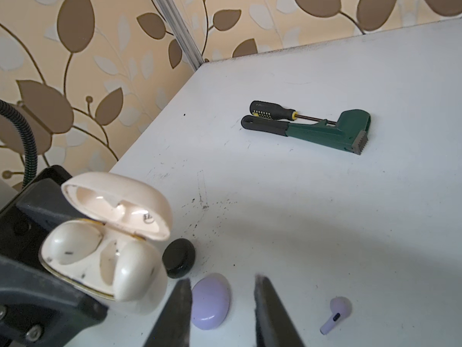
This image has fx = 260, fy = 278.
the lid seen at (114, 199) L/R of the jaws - left
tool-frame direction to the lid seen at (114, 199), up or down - up
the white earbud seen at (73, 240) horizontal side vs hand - left
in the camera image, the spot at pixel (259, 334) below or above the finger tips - below
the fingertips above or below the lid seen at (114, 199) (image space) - below
